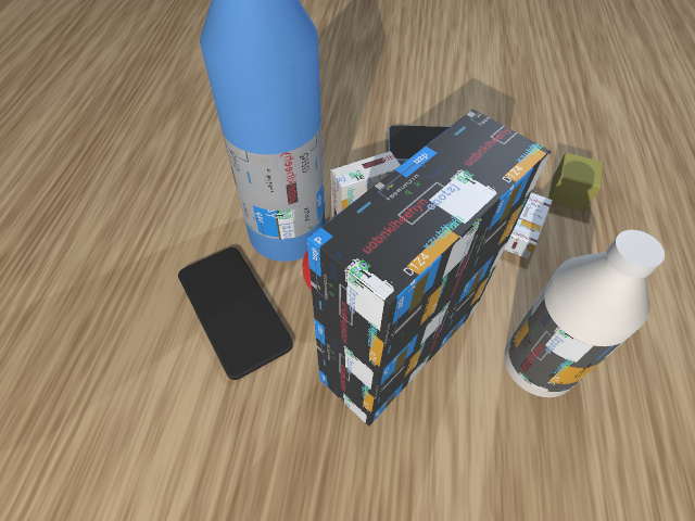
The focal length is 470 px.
Depth to the box at 415,257, please. Report lengths in cm. -> 25.9
What's the depth to the bottle at 583,315 (cm)? -> 33.3
Depth to the spot at 378,236, please. Report lengths in cm. -> 26.7
For this image, determine the depth of the phone at 235,313. Report lengths in cm. -> 47.4
Check whether the distance from the camera to the cube at 576,181 exceeds 20cm. Answer yes or no. -> Yes.
How do the spot at 577,199 and the spot at 203,467 compare, which is closer to the camera? -> spot at 203,467
Seen from the camera, which is farther off, the spot at 438,441 or the spot at 569,342? -> spot at 438,441
